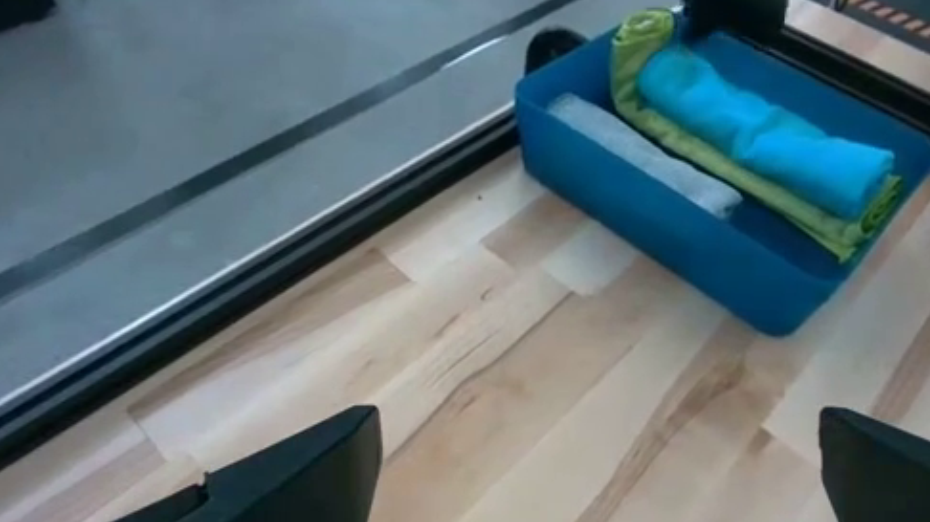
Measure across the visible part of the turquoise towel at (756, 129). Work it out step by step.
Real size ≈ 18.8 cm
Edge pixels: (642, 72), (880, 192)
Apparent size = √((880 − 642)² + (192 − 72)²) = 267 px
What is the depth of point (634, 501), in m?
0.324
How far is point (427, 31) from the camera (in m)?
2.066
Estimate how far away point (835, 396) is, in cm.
37.1
